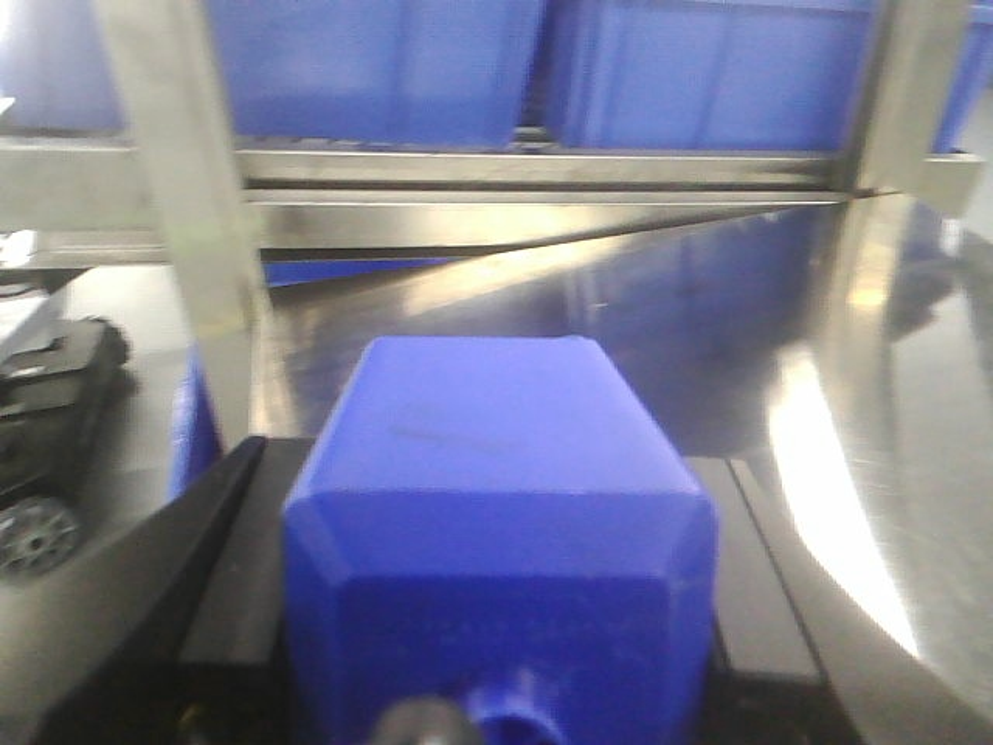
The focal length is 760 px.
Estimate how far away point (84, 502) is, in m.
1.536
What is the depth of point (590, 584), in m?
0.068
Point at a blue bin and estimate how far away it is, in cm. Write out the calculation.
Position in the image: (501, 534)
Edges: (284, 540), (714, 540)
Apparent size = 714 - 284 = 430 px
Actual size ≈ 4.0 cm
Depth = focal length × actual size / apparent size = 760 × 4.0 / 430 = 7.1 cm
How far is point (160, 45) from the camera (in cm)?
51.8
